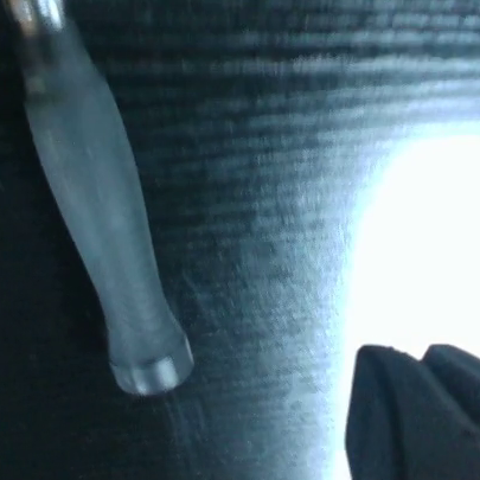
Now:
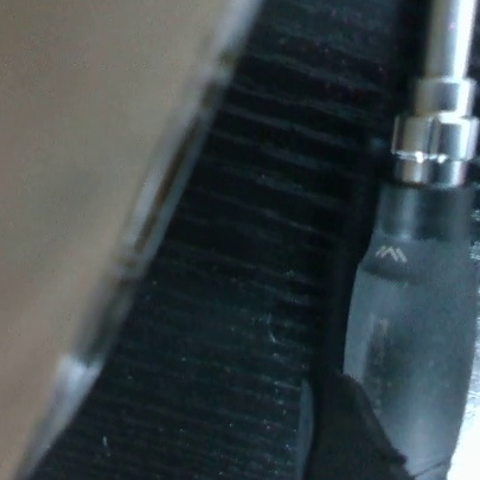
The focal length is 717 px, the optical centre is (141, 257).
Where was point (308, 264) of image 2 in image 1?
[7, 114]
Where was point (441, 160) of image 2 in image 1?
[45, 6]
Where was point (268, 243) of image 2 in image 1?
out of view
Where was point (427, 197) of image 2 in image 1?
[46, 35]
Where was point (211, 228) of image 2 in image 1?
out of view
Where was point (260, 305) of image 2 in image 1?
out of view
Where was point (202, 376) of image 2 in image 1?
out of view
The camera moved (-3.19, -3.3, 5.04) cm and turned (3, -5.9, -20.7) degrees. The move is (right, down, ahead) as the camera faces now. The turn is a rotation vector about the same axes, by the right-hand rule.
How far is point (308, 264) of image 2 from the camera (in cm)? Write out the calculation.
In image 1: (7, 114)
Lens distortion: small
Without the rotation = (7, 114) rotated by (-3, 5.9, 20.7) degrees = (133, 129)
Parallax in x = 133 - 308 = -175 px
Pixels from centre = 133 - 141 = -8 px
Depth = (focal length * move right - pixels from centre * move ahead) / parallax = (717 * (-3.19) - (-8) * 5.04) / (-175) = (-2287.23 - (-40.32)) / (-175) = -2246.91 / (-175) = 12.8 cm
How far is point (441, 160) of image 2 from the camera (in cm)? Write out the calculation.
In image 1: (45, 6)
Lens distortion: small
Without the rotation = (45, 6) rotated by (-3, 5.9, 20.7) degrees = (205, 43)
Parallax in x = 205 - 441 = -236 px
Pixels from centre = 205 - 141 = 64 px
Depth = (focal length * move right - pixels from centre * move ahead) / parallax = (717 * (-3.19) - 64 * 5.04) / (-236) = (-2287.23 - 322.56) / (-236) = -2609.79 / (-236) = 11.1 cm
